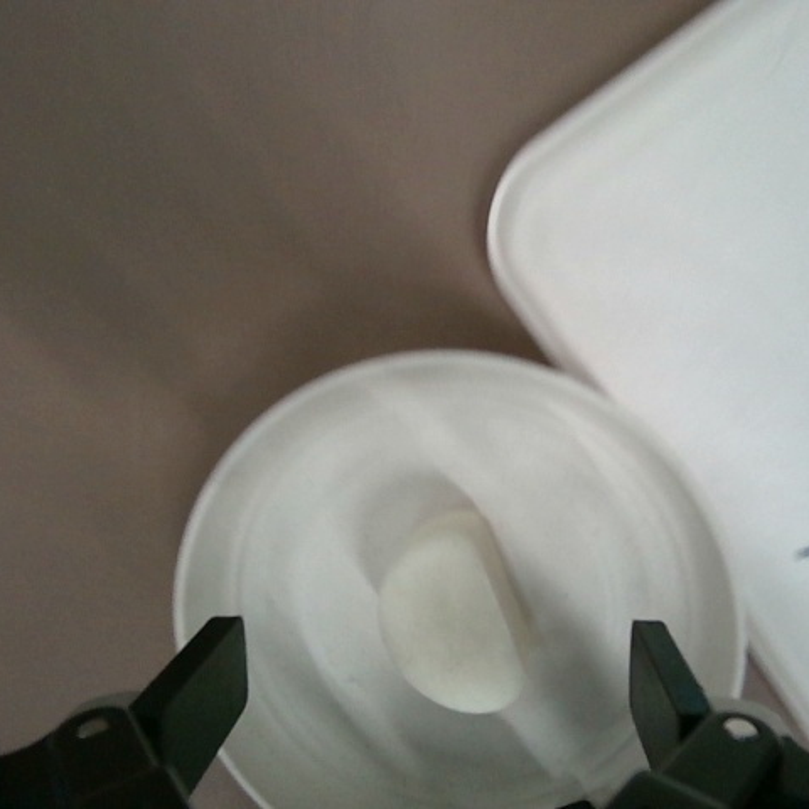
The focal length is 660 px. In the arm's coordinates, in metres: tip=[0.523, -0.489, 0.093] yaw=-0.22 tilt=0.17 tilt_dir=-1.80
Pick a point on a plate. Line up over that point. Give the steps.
Plate: pixel (272, 454)
Where the gripper would land: (449, 537)
Gap right in the image ≈ -0.060 m
Gap up in the image ≈ 0.033 m
Image right, in the arm's axes = (cos(yaw), sin(yaw)) = (cos(-0.22), sin(-0.22)) = (0.976, -0.218)
Image up, in the arm's axes = (-sin(yaw), cos(yaw)) = (0.218, 0.976)
Move = gap right · image right + gap up · image up = -0.060 · (0.976, -0.218) + 0.033 · (0.218, 0.976) = (-0.051, 0.045) m
Goal = tip + move = (0.523, -0.489) + (-0.051, 0.045) = (0.472, -0.444) m
Distance to move = √((-0.051)² + 0.045²) = 0.068 m
Lined up before moving (within 0.02 m)? 0.068 ≥ 0.02, so no
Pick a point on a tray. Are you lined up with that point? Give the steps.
Tray: pixel (777, 339)
Where the gripper would land: (449, 537)
Gap right in the image ≈ 0.116 m
Gap up in the image ≈ 0.066 m
Image right, in the arm's axes = (cos(yaw), sin(yaw)) = (cos(-0.22), sin(-0.22)) = (0.976, -0.218)
Image up, in the arm's axes = (-sin(yaw), cos(yaw)) = (0.218, 0.976)
Move = gap right · image right + gap up · image up = 0.116 · (0.976, -0.218) + 0.066 · (0.218, 0.976) = (0.128, 0.039) m
Goal = tip + move = (0.523, -0.489) + (0.128, 0.039) = (0.651, -0.450) m
Distance to move = √(0.128² + 0.039²) = 0.134 m
Lined up (within 0.02 m)? 0.134 ≥ 0.02, so no
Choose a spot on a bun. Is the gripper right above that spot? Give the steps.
Bun: pixel (447, 617)
Where the gripper would land: (449, 537)
Gap right in the image ≈ -0.001 m
Gap up in the image ≈ -0.026 m
Image right, in the arm's axes = (cos(yaw), sin(yaw)) = (cos(-0.22), sin(-0.22)) = (0.976, -0.218)
Image up, in the arm's axes = (-sin(yaw), cos(yaw)) = (0.218, 0.976)
Move = gap right · image right + gap up · image up = -0.001 · (0.976, -0.218) + (-0.026) · (0.218, 0.976) = (-0.007, -0.025) m
Goal = tip + move = (0.523, -0.489) + (-0.007, -0.025) = (0.516, -0.514) m
Distance to move = √((-0.007)² + (-0.025)²) = 0.026 m
Lined up (within 0.02 m)? 0.026 ≥ 0.02, so no
